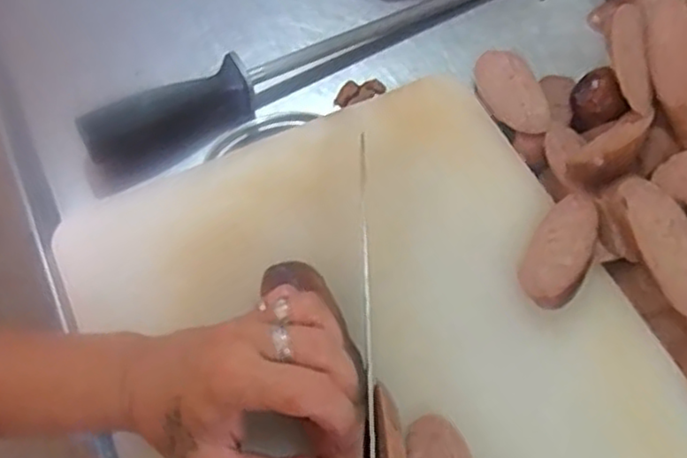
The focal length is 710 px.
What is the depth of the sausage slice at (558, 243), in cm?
41.1
